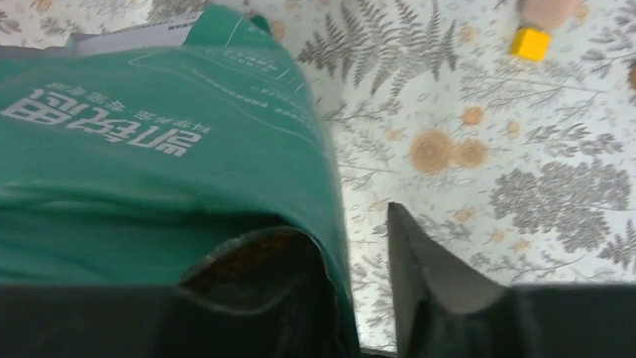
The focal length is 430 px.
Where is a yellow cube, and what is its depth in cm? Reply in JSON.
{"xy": [532, 40], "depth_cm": 40.1}
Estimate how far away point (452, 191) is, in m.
0.453
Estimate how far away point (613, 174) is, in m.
0.458
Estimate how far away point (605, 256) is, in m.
0.477
